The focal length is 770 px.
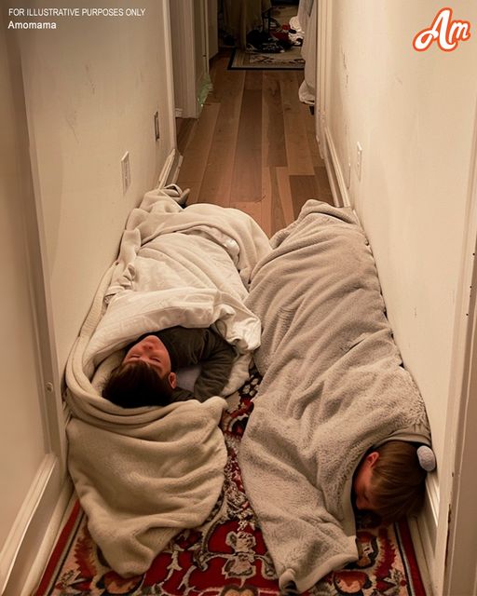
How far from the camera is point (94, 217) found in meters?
2.10

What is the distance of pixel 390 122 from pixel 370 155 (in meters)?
0.38

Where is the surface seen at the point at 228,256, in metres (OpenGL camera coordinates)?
(-0.03, 0.13, -2.46)

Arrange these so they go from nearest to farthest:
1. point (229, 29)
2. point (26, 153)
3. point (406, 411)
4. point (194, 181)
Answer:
point (26, 153) → point (406, 411) → point (194, 181) → point (229, 29)

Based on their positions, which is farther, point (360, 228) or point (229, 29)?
point (229, 29)

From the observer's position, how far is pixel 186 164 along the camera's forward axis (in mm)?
3754

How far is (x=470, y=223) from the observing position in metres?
1.12

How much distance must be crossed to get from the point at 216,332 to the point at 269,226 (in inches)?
41.4

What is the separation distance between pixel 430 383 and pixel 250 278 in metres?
0.98

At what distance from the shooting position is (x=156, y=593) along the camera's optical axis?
142cm

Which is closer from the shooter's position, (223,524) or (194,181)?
(223,524)

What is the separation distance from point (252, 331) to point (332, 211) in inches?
25.8

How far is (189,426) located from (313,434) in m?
0.27

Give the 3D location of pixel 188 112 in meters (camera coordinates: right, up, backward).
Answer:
(-0.29, 1.09, -4.50)

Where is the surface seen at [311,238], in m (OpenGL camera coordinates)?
(0.22, 0.18, -2.33)

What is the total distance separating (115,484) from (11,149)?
720 millimetres

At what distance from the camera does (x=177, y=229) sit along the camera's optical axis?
8.28 feet

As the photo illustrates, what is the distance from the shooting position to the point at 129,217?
103 inches

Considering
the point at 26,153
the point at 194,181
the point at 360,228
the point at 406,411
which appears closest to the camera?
the point at 26,153

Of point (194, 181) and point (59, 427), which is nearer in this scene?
point (59, 427)

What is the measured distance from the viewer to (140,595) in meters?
1.41

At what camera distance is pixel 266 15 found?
6.80 meters

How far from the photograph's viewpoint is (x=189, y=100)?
446 centimetres
